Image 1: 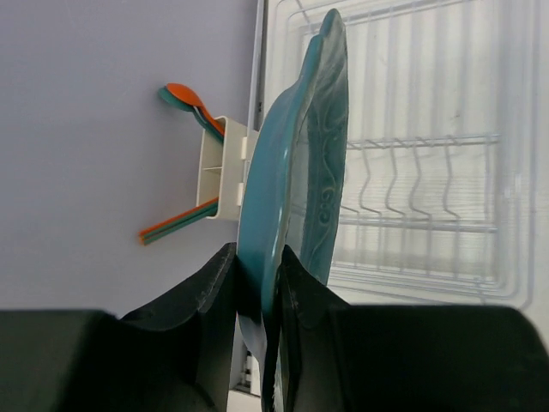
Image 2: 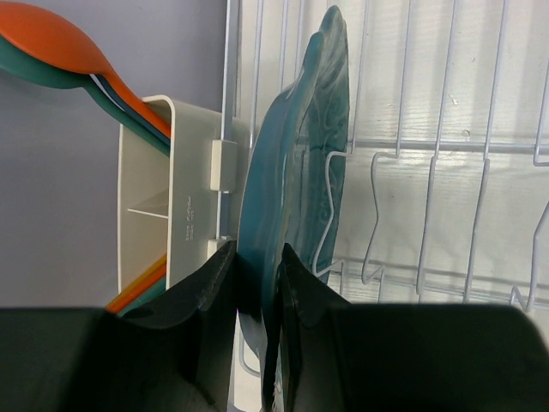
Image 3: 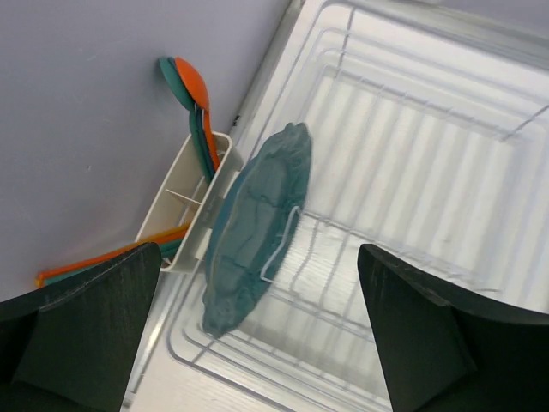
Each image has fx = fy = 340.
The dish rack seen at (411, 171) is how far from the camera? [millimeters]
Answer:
Depth: 433 mm.
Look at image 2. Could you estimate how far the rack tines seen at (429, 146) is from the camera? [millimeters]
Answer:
The camera is 267 mm from the rack tines seen at (429, 146).
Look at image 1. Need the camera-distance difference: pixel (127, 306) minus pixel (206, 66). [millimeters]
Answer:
Just about -116 mm.
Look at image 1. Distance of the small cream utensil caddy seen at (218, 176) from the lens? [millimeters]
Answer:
Depth: 451 mm.
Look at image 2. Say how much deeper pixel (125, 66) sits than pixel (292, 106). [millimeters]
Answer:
By about 105 mm.
